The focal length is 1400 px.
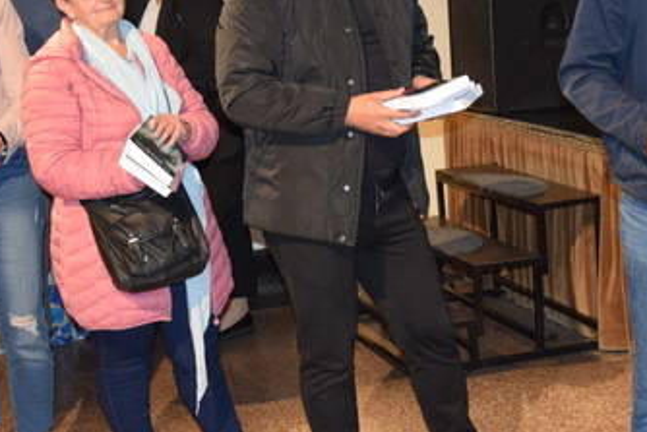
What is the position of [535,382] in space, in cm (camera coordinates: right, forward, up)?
(67, 441, -53)

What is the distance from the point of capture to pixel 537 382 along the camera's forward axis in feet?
14.5

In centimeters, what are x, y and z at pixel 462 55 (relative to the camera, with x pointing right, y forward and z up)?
(58, 588, 68)

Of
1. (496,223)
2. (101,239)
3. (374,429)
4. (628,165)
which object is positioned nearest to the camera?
(628,165)

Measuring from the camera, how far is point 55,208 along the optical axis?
3.40 m

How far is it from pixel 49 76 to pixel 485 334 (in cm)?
230

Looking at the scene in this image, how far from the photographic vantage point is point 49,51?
10.7 ft

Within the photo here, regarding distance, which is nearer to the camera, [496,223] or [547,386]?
[547,386]

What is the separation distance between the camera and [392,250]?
3178 mm

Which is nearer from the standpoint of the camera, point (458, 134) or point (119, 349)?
point (119, 349)

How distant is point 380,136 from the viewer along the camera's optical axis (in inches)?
122

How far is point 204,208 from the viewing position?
3.46 meters

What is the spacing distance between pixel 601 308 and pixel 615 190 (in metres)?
0.41

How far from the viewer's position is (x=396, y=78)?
123 inches

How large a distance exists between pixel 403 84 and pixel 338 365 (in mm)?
653

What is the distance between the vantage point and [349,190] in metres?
3.02

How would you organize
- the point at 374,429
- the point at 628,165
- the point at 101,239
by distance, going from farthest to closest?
the point at 374,429
the point at 101,239
the point at 628,165

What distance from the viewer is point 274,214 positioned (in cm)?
306

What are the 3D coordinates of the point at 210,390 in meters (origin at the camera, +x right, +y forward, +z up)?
(-0.29, 3.61, -0.44)

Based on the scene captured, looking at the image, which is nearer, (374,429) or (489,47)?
(374,429)

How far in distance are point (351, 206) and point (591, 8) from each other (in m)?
0.68

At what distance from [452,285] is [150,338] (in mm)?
1990

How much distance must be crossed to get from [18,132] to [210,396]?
81cm
